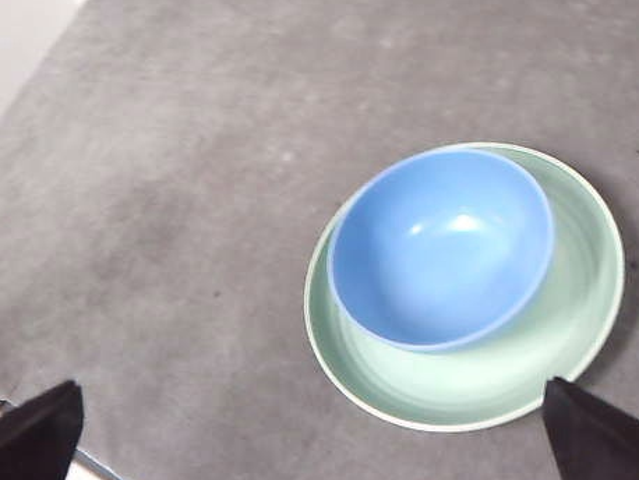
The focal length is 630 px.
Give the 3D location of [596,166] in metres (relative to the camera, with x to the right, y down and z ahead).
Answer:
(0.181, -0.048, 0.416)

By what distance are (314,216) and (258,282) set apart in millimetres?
68

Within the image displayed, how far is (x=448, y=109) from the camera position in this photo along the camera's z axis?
49.2 cm

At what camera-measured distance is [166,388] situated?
1.563 ft

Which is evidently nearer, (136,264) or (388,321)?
(388,321)

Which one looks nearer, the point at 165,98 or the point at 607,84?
the point at 607,84

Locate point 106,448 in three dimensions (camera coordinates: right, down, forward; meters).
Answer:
(-0.160, 0.157, 0.472)

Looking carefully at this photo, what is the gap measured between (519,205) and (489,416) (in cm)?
13.2

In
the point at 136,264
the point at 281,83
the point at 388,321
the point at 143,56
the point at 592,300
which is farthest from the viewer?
the point at 143,56

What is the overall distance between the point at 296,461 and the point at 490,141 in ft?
0.86

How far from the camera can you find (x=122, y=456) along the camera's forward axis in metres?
0.46

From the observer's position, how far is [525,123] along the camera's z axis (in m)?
0.46

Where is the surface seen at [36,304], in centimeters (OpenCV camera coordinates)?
(-26.6, 6.1, 59.1)

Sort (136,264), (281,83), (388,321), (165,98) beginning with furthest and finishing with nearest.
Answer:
(165,98)
(281,83)
(136,264)
(388,321)

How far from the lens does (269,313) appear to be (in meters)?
0.47

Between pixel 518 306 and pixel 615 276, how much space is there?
0.06 meters

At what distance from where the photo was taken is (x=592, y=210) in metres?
0.38

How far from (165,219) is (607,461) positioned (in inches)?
20.12

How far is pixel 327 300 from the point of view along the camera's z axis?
0.44m

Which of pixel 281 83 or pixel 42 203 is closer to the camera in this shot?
pixel 281 83

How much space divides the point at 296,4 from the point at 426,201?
0.31 meters

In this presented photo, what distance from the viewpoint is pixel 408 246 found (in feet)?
1.45

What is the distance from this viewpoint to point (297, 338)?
0.45m
